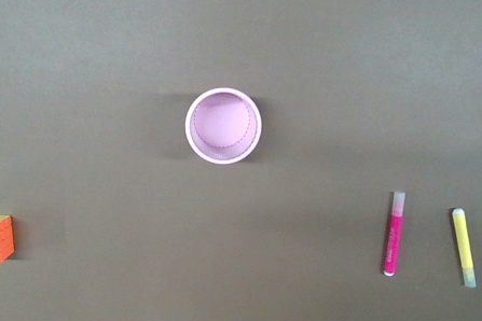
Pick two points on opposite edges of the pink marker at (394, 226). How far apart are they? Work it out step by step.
Real size ≈ 13.0 cm
Edge pixels: (389, 275), (399, 192)
Apparent size = √((399 − 389)² + (275 − 192)²) = 84 px
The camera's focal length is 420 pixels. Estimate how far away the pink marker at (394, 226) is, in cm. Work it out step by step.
Distance from the camera = focal length × real size / apparent size = 420 × 13.0 / 84 = 65.0 cm
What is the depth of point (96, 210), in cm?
62.5
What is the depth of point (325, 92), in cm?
57.8
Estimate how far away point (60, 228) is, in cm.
63.3
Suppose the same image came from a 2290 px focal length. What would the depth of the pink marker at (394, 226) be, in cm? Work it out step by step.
Distance from the camera = focal length × real size / apparent size = 2290 × 13.0 / 84 = 354.4 cm
